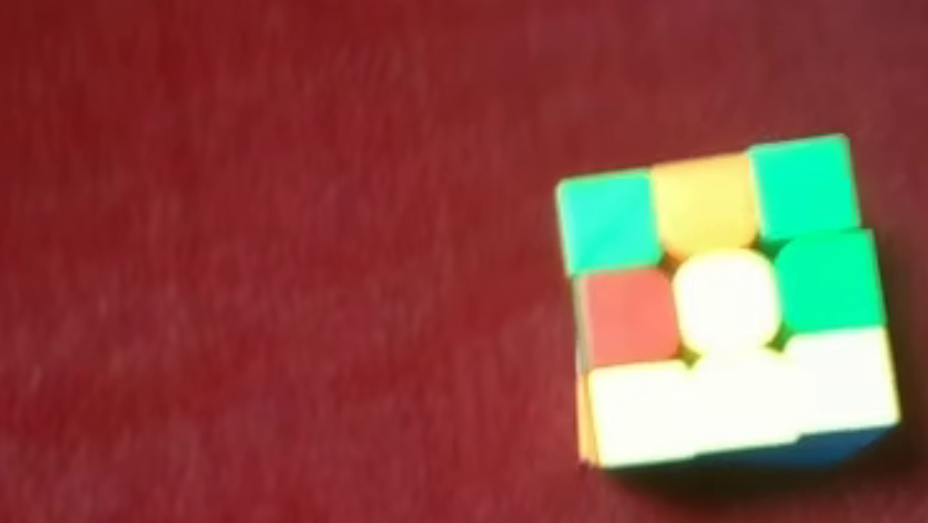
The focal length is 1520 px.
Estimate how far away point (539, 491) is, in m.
0.330
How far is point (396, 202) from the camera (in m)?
0.341
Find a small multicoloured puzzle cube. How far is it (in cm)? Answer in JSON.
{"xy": [725, 310], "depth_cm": 27.8}
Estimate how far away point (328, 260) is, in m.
0.341
